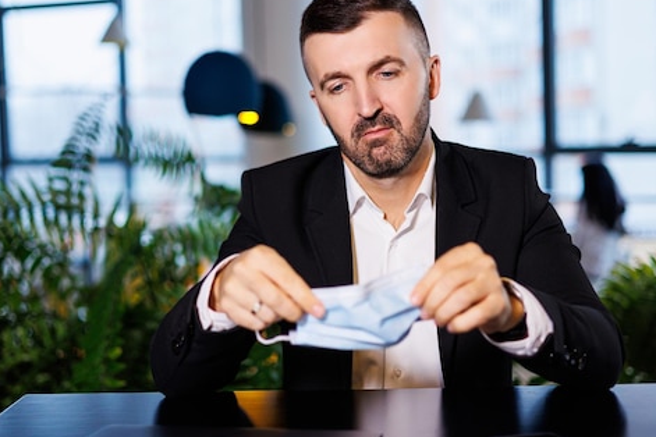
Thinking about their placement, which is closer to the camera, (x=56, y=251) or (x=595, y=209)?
(x=56, y=251)

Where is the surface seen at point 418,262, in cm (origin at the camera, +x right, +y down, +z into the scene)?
(19, 9, 220)

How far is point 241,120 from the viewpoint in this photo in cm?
597

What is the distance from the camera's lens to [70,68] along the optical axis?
1076 cm

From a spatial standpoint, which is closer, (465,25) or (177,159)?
(177,159)

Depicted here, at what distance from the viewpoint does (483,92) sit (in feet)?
31.1

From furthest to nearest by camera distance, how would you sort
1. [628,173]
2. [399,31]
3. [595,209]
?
[628,173], [595,209], [399,31]

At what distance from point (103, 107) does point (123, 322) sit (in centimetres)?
82

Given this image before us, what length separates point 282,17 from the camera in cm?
923

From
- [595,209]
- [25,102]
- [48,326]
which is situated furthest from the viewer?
[25,102]

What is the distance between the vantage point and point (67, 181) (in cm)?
349

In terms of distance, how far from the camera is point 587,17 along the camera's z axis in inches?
361

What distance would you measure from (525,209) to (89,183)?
1857mm

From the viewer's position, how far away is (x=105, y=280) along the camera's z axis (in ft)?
10.5

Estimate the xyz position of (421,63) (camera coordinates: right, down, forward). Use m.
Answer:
(0.19, -0.32, 2.17)

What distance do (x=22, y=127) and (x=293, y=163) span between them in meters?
9.44

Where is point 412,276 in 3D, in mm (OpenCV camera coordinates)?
(116, 79, 1436)

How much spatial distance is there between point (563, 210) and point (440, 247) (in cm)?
743

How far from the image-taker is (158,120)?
1095 cm

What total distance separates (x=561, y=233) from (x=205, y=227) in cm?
201

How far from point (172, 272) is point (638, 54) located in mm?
6465

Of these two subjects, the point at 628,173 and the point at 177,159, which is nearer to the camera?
the point at 177,159

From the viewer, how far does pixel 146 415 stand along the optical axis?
63.4 inches
